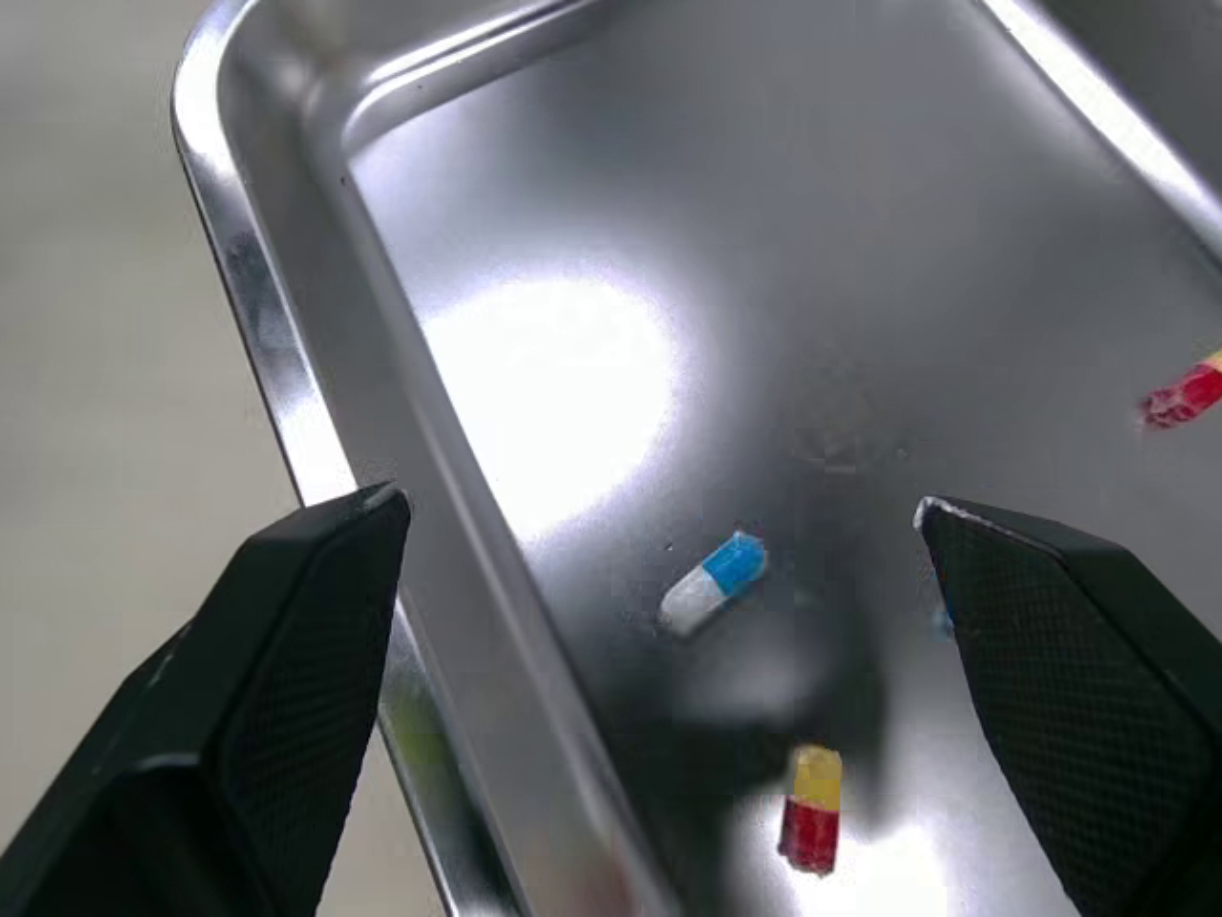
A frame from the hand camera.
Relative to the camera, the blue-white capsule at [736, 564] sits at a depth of 145 mm.
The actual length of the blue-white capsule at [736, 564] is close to 25 mm.
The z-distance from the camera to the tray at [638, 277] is 168 mm.
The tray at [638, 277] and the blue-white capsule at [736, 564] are 68 mm apart.
